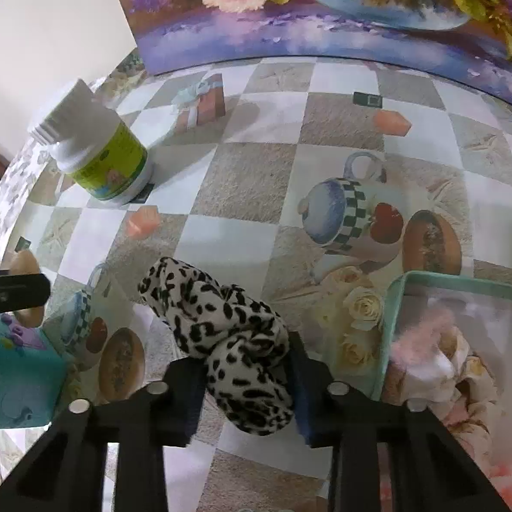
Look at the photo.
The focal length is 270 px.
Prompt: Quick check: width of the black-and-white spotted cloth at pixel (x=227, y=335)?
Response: About 3.4 cm.

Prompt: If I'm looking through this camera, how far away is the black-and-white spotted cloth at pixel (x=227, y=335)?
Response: 9.4 cm, roughly.

